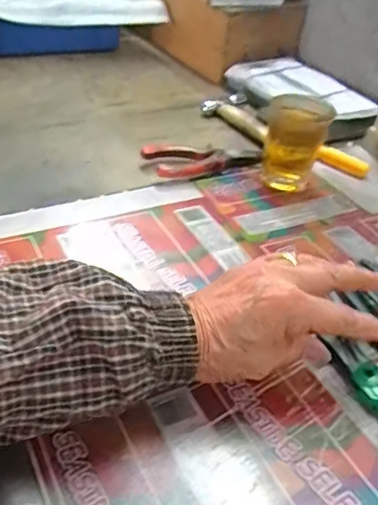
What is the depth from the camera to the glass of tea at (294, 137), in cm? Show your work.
Edges: (310, 95), (270, 188)
True size across the line of sight ≈ 9.9 cm
Size in pixels = sqrt((310 - 270)^2 + (188 - 95)^2) = 101 px
Focal length ≈ 530 px
Distance from the camera = focal length * true size / size in pixels = 530 * 9.9 / 101 = 52.0 cm
